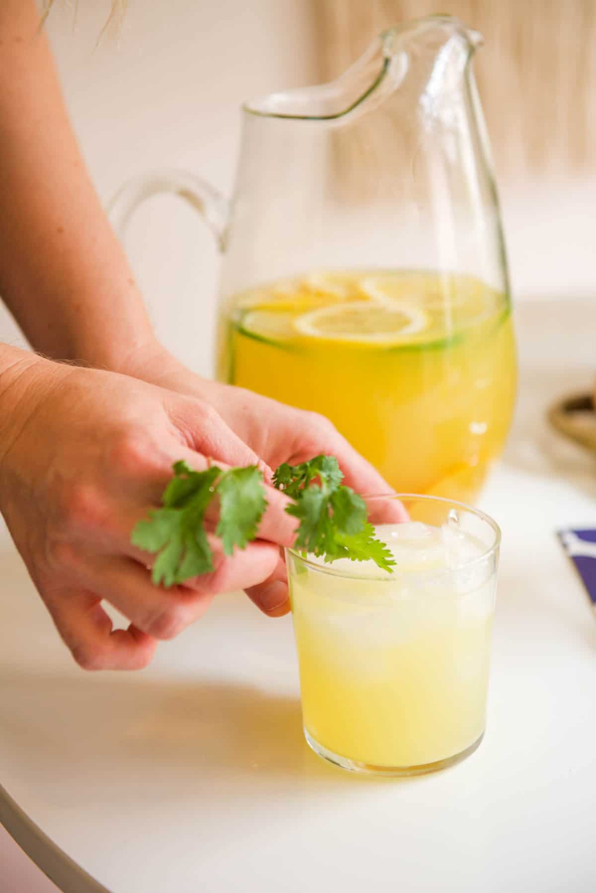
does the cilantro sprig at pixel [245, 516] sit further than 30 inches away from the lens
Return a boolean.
false
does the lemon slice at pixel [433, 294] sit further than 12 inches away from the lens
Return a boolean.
true
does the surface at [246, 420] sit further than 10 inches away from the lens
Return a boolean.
true
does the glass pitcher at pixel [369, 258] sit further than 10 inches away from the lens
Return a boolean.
true
